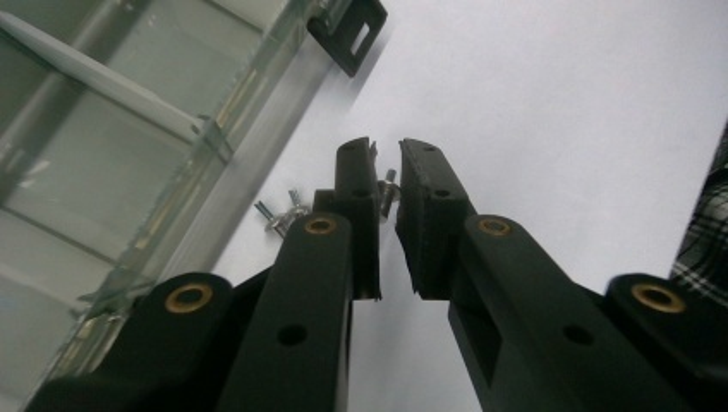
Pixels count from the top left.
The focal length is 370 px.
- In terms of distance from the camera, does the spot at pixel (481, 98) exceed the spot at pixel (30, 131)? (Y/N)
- Y.
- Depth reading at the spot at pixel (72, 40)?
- 124mm.
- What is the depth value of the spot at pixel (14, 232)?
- 116mm.
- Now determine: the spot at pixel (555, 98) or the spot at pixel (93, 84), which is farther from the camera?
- The spot at pixel (555, 98).
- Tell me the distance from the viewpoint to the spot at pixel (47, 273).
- 117mm.
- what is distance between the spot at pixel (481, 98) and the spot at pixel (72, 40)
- 148mm.
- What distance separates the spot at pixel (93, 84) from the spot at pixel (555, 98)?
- 174mm.
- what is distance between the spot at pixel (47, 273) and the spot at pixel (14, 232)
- 16mm.
